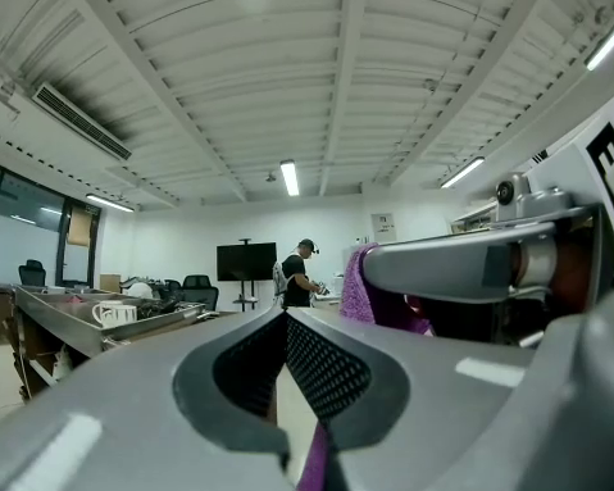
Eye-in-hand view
Q1. Which of the two, the spot at pixel [318, 357] or the spot at pixel [212, 355], is further from the camera? Use a full sentence.
A1. Of the spot at pixel [318, 357] and the spot at pixel [212, 355], the one with the larger depth is the spot at pixel [318, 357].

Q2. Quick one: depth of the spot at pixel [314, 386]? Use a full sentence.
A2. The depth at the spot at pixel [314, 386] is 0.090 meters.

Q3. Which is at a greater distance from the camera, the spot at pixel [250, 303] or the spot at pixel [218, 323]? Use a full sentence.
A3. Seen from the camera, of the spot at pixel [250, 303] and the spot at pixel [218, 323] the further one is the spot at pixel [250, 303].

Q4. In this picture, how far from the camera is the spot at pixel [262, 319]? Use a full sentence.
A4. The distance from the camera to the spot at pixel [262, 319] is 0.097 meters.

Q5. What's the camera's distance to the spot at pixel [282, 317]? Use a full sentence.
A5. The spot at pixel [282, 317] lies at roughly 0.107 meters from the camera.

